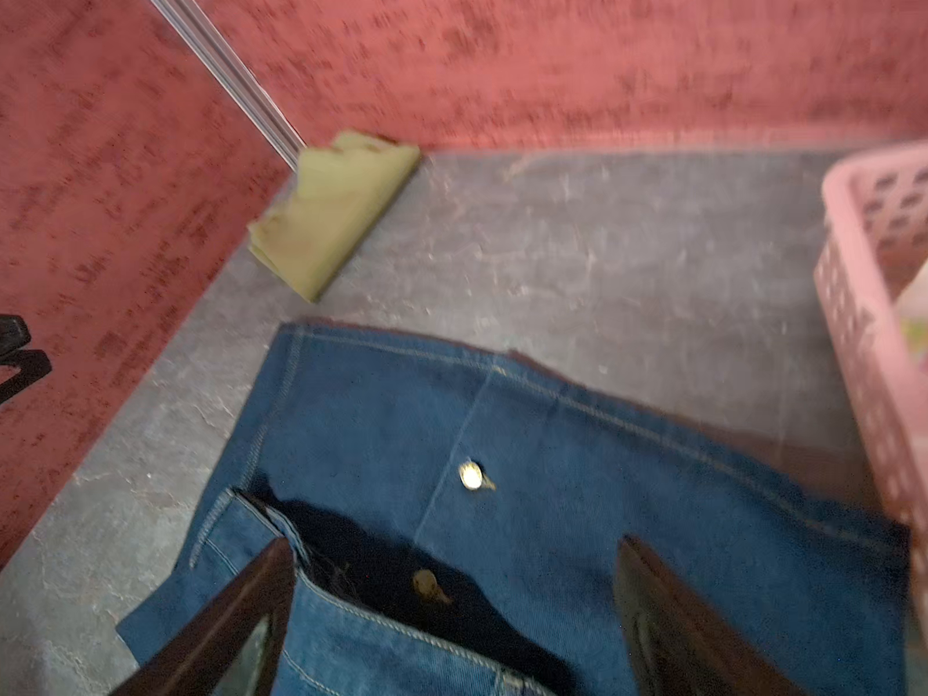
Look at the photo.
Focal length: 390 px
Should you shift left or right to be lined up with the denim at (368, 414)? left
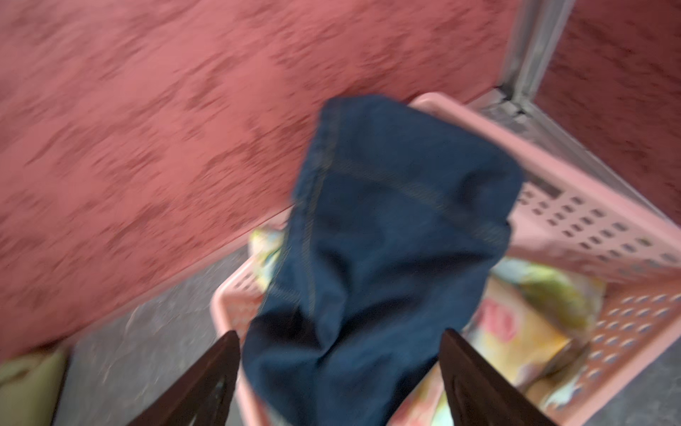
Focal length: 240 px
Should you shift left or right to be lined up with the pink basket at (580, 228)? right
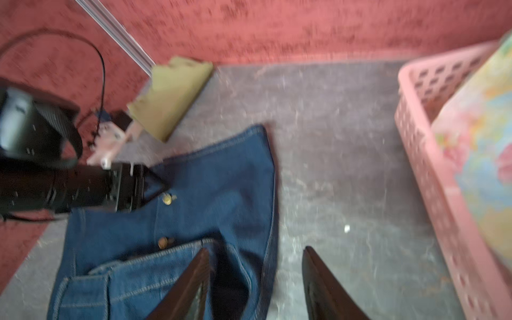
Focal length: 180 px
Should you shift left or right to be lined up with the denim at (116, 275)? left
